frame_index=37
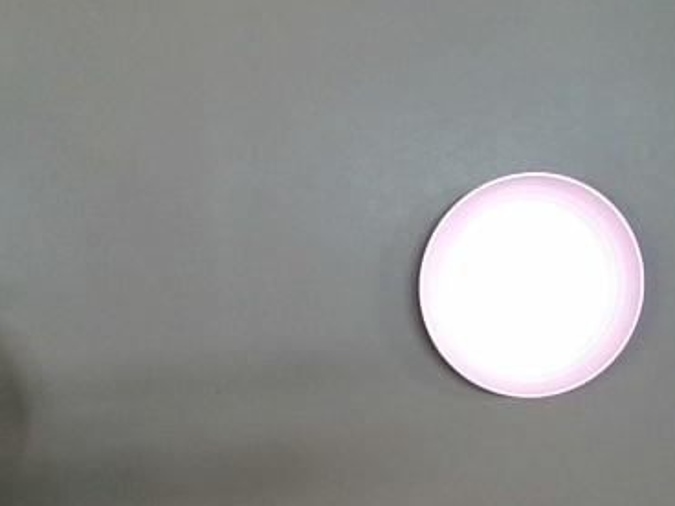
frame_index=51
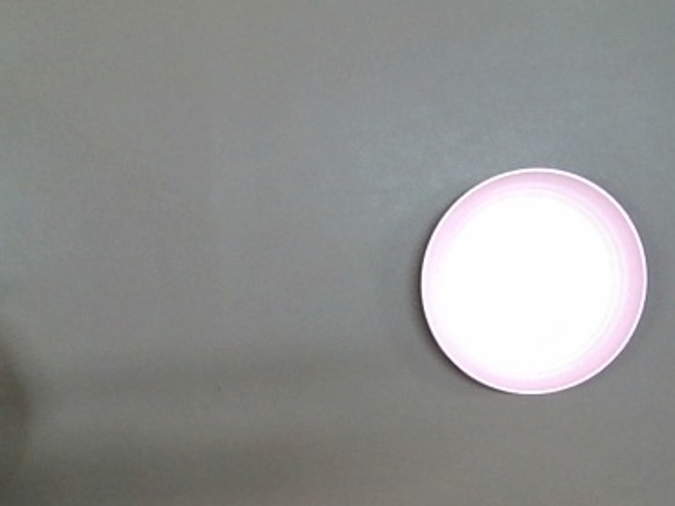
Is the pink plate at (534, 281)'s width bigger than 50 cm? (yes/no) no
